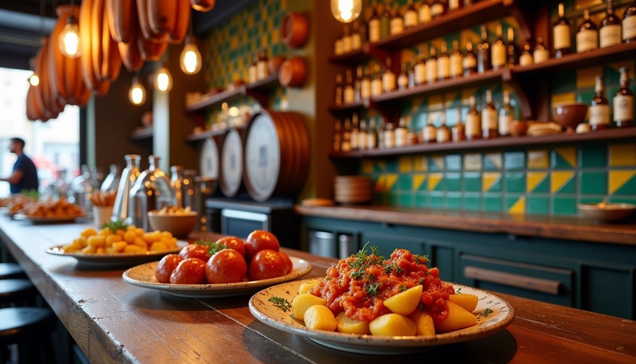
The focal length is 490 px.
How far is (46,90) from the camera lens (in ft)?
12.8

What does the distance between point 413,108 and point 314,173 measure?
3.00 ft

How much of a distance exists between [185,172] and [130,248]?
860 millimetres

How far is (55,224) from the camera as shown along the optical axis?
2.61 m

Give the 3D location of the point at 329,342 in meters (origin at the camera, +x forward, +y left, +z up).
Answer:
(0.66, -0.02, -0.22)

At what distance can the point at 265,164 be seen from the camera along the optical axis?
391cm

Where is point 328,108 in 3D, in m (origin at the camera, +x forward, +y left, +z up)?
(3.86, -0.08, 0.58)

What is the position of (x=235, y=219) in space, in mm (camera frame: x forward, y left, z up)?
(3938, 668, -304)

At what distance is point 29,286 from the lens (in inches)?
83.3

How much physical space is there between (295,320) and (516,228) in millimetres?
1618

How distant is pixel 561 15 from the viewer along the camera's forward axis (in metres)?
2.42

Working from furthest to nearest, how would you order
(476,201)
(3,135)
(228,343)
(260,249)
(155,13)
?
(3,135) → (476,201) → (155,13) → (260,249) → (228,343)

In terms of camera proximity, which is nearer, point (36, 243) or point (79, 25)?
point (36, 243)

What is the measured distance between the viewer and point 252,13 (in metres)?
5.03

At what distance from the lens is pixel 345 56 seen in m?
3.72

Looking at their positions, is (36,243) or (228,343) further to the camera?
(36,243)

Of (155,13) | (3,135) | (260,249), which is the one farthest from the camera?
(3,135)

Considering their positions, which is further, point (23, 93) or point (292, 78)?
point (23, 93)

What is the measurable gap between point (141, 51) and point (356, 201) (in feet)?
6.40

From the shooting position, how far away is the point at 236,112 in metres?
5.36

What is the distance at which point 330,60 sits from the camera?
3.85m

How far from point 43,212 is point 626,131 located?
2.94 meters

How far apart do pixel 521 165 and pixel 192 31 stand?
174 inches
